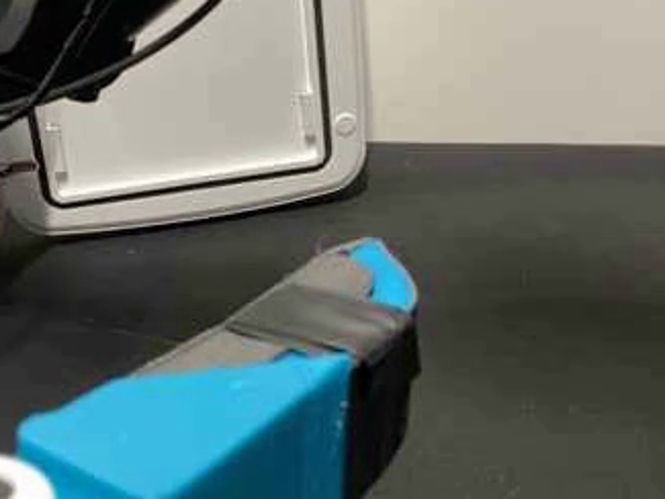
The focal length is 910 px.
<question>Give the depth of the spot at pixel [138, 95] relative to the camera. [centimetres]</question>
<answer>About 63.7 cm from the camera.</answer>
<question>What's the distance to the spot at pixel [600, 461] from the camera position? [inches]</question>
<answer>Close to 15.9 in.</answer>
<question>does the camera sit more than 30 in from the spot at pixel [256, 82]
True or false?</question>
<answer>false</answer>
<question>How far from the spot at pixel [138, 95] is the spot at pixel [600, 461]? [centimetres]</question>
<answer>About 39.3 cm.</answer>
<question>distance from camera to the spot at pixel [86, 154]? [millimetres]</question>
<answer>About 646 mm.</answer>
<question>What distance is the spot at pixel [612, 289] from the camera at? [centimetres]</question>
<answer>I'd estimate 54.0 cm.</answer>
